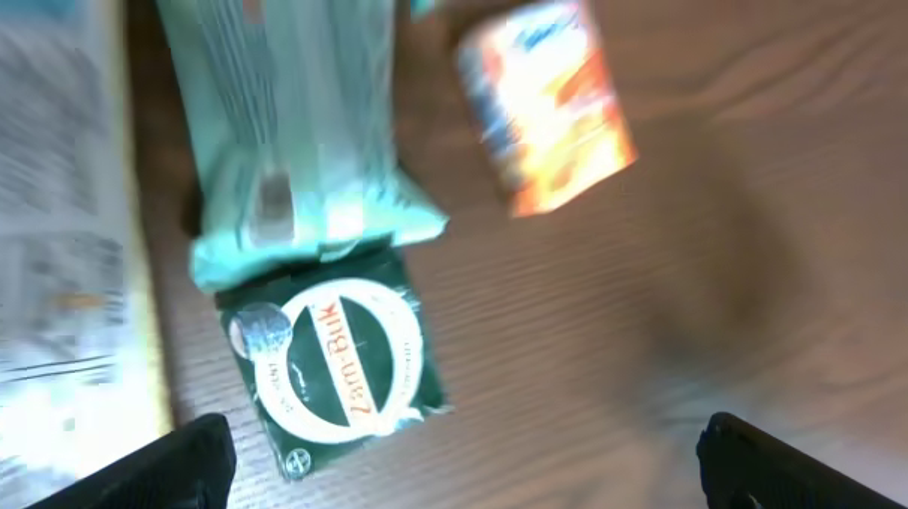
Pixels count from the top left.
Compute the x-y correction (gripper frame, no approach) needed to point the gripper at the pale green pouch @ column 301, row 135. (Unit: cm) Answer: left: 5cm / up: 5cm
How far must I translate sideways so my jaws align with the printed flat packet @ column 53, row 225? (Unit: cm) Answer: left: 9cm
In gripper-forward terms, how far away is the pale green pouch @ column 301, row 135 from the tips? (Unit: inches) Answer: approx. 3in
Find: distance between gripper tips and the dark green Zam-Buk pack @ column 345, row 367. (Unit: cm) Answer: approx. 8cm
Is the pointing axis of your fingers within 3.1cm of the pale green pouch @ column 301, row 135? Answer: no
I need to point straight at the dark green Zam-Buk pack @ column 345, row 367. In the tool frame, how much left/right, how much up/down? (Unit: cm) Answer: left: 4cm / down: 3cm
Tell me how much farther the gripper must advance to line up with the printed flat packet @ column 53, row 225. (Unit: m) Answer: approx. 0.03m
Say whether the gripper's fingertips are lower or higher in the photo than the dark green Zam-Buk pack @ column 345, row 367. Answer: lower
